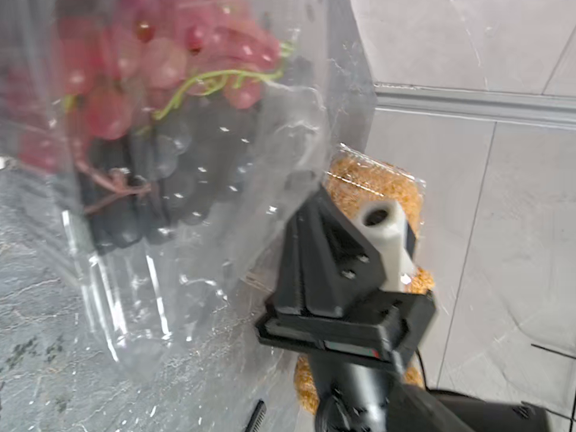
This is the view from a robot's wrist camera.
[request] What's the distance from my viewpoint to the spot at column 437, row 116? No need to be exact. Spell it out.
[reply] Thirty inches
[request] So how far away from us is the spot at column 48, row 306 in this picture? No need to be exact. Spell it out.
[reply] Seven inches
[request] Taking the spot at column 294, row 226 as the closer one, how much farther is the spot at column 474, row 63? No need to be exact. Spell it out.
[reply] Fifteen inches
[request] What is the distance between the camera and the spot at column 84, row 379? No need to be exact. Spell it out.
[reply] Eight inches
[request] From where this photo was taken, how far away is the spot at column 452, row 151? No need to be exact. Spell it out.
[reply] Twenty-nine inches
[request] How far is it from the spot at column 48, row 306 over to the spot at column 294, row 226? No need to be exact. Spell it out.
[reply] Six inches
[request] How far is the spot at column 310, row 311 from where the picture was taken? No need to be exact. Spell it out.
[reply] Ten inches
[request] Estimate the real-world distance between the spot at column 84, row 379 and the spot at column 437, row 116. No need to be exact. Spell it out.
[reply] Twenty-eight inches
